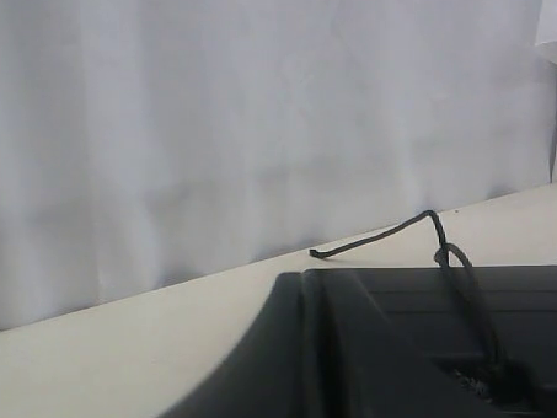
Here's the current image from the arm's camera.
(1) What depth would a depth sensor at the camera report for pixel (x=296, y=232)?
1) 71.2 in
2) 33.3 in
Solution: 2) 33.3 in
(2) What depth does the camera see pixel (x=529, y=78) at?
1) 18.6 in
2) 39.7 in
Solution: 2) 39.7 in
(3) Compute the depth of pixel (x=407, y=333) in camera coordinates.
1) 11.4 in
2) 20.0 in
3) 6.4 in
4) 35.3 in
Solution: 2) 20.0 in
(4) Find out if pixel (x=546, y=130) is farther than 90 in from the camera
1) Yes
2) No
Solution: 2) No
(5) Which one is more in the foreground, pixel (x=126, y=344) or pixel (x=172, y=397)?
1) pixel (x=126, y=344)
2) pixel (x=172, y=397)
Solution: 2) pixel (x=172, y=397)
